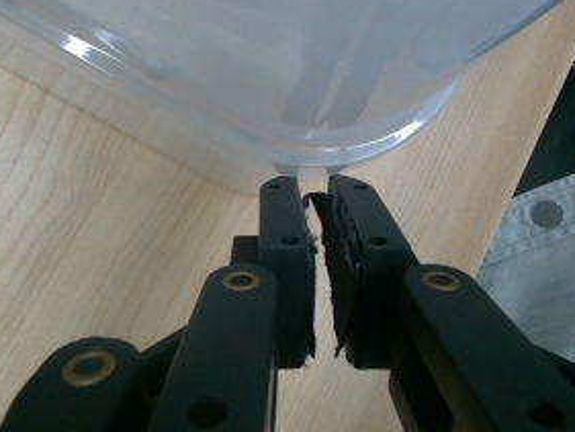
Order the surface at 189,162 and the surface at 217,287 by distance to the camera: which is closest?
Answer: surface at 217,287
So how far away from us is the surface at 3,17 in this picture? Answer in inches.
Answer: 7.3
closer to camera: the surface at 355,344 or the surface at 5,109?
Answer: surface at 355,344
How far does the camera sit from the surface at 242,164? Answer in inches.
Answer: 7.9
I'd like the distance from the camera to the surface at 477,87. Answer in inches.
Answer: 8.8
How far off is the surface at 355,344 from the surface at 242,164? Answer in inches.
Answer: 5.0
